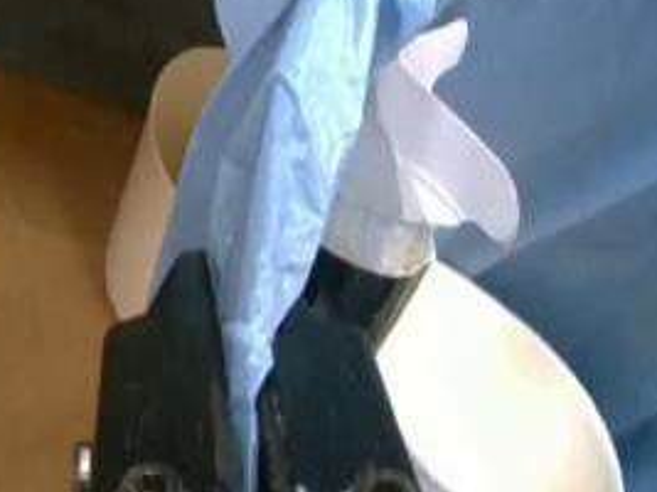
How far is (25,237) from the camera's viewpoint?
0.993 meters

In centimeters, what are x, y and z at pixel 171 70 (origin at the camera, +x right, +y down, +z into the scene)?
(-18.4, -15.3, 91.9)

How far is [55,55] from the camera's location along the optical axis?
43.12 inches

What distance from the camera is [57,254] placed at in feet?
3.304

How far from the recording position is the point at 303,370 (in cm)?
11.4

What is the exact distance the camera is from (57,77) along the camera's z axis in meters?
1.114

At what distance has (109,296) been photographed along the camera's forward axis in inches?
40.17

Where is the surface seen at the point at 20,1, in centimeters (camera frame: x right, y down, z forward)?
(-41.5, -25.1, 103.4)

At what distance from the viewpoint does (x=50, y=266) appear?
995 mm

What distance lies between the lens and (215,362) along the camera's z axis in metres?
0.111

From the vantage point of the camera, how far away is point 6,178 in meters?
1.011
